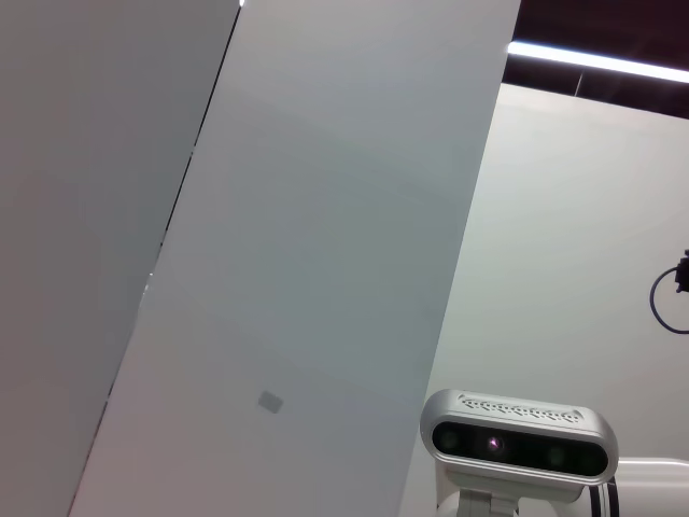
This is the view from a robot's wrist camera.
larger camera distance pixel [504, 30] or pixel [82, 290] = pixel [504, 30]
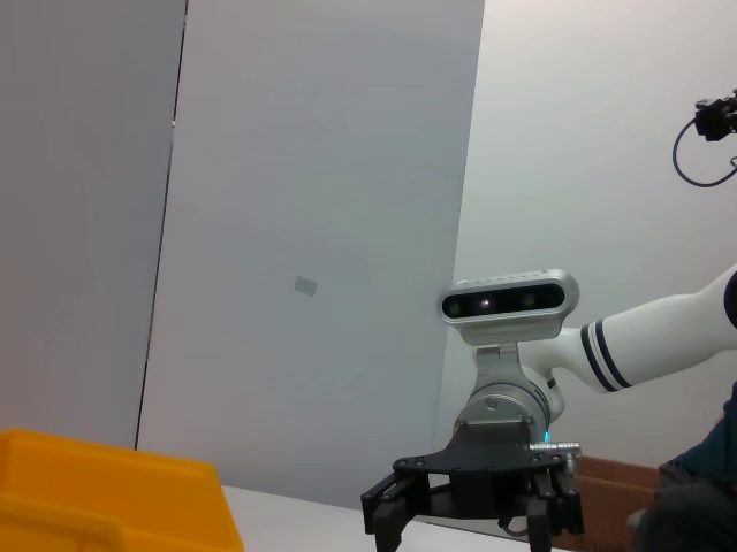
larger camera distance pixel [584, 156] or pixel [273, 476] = pixel [584, 156]
